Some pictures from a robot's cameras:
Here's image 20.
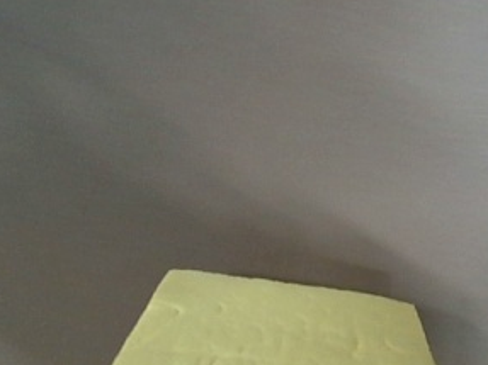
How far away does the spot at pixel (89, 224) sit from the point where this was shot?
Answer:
0.186 metres
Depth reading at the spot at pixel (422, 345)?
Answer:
0.136 metres
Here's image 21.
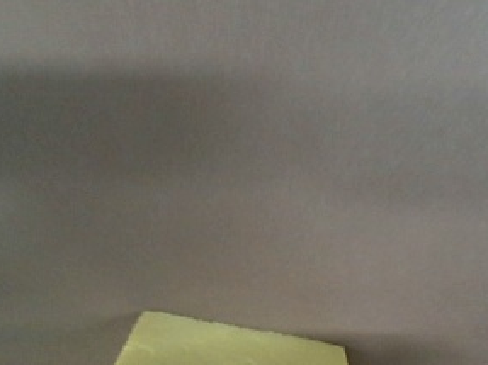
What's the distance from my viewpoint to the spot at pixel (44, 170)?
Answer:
0.186 metres
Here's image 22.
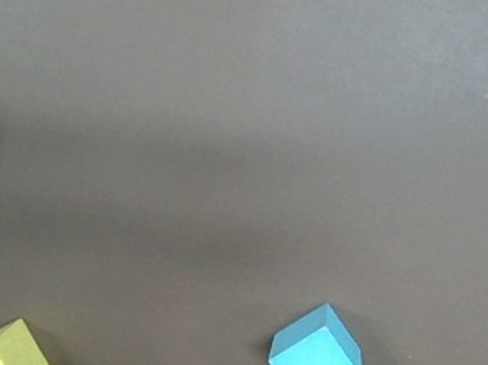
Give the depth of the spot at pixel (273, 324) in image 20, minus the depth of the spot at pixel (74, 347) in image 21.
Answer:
-0.064 metres
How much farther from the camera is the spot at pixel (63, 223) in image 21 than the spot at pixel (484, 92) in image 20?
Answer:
0.032 metres
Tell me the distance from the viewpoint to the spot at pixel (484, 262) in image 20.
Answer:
0.166 metres
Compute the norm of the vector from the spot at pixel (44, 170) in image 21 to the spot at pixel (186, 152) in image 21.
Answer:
0.039 metres
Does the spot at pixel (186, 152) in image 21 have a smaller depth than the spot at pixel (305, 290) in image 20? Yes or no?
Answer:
No
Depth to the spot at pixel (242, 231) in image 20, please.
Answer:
0.178 metres
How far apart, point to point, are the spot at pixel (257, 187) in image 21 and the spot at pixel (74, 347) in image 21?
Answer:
0.074 metres
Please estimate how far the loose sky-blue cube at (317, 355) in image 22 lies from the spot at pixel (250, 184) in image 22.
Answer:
0.166 metres
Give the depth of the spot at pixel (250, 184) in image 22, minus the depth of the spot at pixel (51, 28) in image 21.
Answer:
0.441 metres
